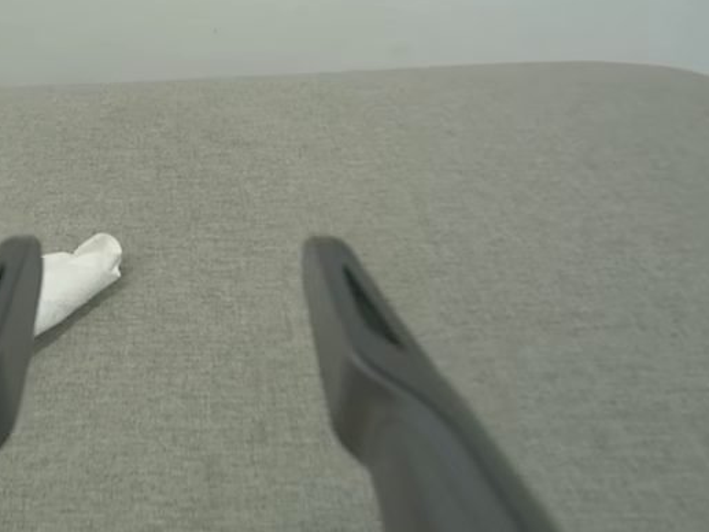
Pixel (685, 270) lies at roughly 12 in from the camera.
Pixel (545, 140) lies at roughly 15 in from the camera.
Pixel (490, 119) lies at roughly 15 in from the camera.
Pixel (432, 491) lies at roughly 3 in from the camera.
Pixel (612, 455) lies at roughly 9 in from the camera.
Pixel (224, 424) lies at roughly 8 in from the camera.
